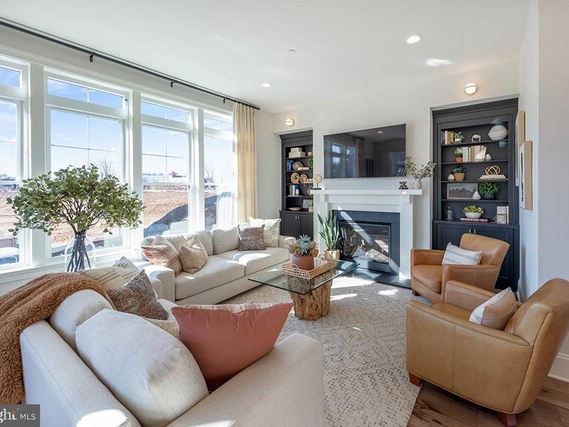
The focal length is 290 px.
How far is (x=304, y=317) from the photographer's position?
296cm

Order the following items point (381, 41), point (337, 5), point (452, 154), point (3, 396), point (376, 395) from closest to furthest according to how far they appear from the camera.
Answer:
point (3, 396), point (376, 395), point (337, 5), point (381, 41), point (452, 154)

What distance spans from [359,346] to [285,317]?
153 centimetres

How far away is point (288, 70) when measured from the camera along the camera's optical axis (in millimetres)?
3740

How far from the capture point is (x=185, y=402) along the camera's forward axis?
90 centimetres

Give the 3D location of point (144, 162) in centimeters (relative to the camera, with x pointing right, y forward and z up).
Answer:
(-188, 397, 68)

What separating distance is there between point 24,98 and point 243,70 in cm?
231

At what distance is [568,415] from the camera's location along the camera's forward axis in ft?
5.43

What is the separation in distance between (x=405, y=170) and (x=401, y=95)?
43.5 inches

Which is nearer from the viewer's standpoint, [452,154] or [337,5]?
[337,5]

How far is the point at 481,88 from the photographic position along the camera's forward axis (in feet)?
12.0

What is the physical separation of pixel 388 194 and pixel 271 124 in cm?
275

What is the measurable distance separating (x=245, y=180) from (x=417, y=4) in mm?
3457

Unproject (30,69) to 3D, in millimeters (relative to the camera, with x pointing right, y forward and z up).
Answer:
(-2524, 2967, 1433)

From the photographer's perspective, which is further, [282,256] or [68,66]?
[282,256]

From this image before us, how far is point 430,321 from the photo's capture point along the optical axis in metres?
1.76

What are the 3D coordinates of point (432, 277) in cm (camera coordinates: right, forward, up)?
(156, 303, -67)

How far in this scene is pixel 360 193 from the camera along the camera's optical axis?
4.50 meters

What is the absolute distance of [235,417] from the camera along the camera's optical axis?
0.87 meters

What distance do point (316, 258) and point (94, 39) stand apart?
322 centimetres

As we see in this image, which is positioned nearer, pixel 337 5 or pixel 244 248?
pixel 337 5

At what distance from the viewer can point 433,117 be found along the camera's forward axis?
414cm

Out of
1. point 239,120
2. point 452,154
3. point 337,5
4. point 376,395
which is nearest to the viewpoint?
point 376,395
